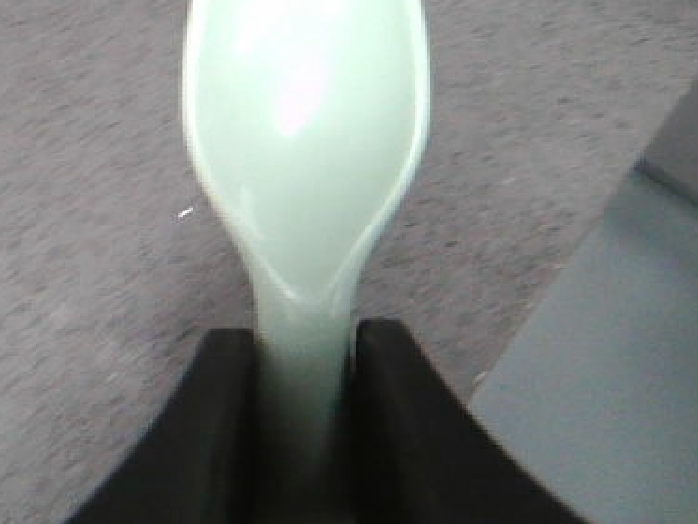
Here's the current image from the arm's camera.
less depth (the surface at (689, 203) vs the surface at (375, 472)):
The surface at (375, 472).
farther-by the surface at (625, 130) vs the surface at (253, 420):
32.7cm.
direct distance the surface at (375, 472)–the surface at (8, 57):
38.2cm.
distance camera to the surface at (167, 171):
41.4cm.
